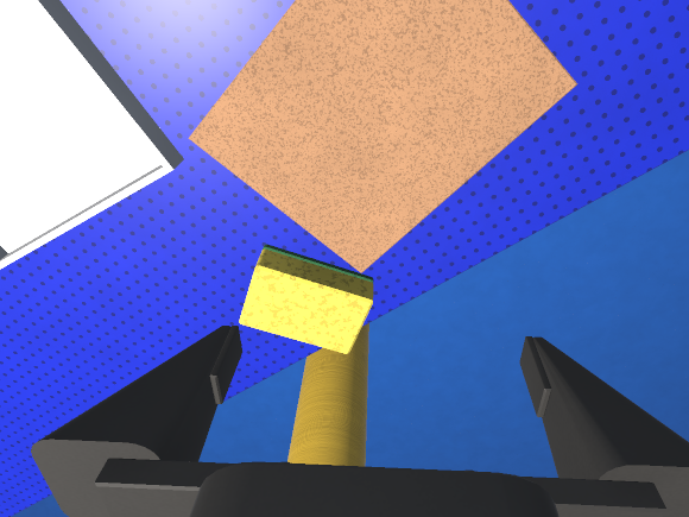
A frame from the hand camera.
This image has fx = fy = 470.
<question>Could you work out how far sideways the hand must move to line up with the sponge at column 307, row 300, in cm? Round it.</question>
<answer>6 centimeters to the left</answer>
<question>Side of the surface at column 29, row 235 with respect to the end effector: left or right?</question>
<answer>left</answer>
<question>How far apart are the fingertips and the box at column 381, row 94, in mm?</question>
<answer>170 millimeters</answer>
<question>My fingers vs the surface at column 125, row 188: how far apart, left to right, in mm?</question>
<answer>177 millimeters to the left</answer>
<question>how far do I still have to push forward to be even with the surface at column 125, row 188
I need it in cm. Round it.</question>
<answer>18 centimeters</answer>
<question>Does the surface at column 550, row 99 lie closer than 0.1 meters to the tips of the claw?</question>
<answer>no</answer>
